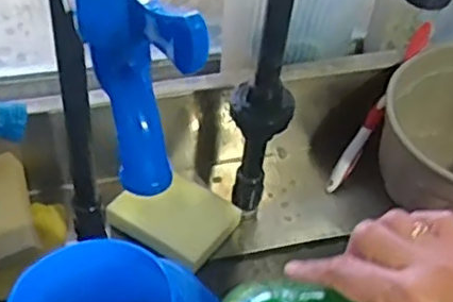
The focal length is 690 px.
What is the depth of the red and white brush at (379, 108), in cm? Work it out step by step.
Opposite edges: (431, 21), (328, 193)
Physical size across the line of sight ≈ 19.6 cm
Size in pixels = sqrt((431 - 328)^2 + (193 - 21)^2) = 200 px
Depth = focal length * physical size / size in pixels = 690 * 19.6 / 200 = 67.6 cm
